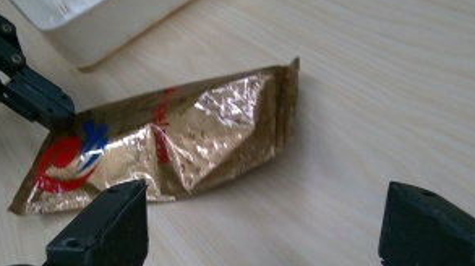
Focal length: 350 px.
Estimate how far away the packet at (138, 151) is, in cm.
23.8
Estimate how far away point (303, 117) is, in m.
0.237
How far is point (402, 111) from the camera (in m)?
0.220
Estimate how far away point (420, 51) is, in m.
0.244
